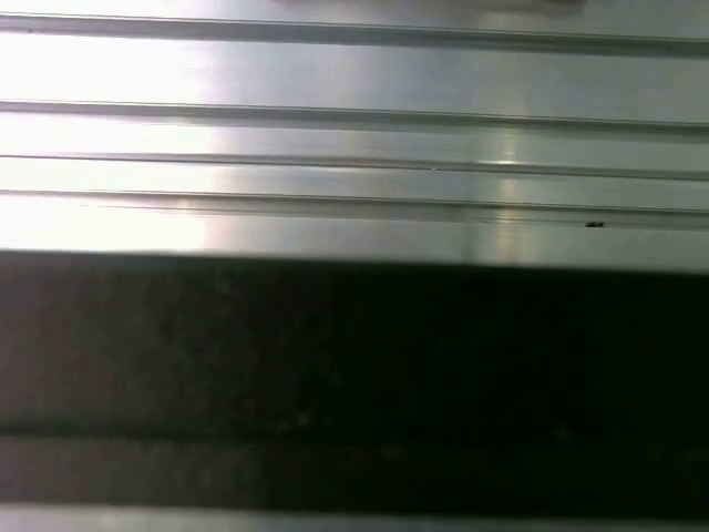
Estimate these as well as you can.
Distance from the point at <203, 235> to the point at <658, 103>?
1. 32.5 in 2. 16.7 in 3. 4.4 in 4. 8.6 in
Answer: 4
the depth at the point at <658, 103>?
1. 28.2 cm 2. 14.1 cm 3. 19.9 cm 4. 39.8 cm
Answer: 3
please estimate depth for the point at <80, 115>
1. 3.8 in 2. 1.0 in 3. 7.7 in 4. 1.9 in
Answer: 3
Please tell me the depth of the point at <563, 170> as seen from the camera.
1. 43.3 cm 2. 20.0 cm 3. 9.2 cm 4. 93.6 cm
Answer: 2
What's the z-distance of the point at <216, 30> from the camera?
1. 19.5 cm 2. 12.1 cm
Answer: 1
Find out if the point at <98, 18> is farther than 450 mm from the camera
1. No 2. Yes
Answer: 1
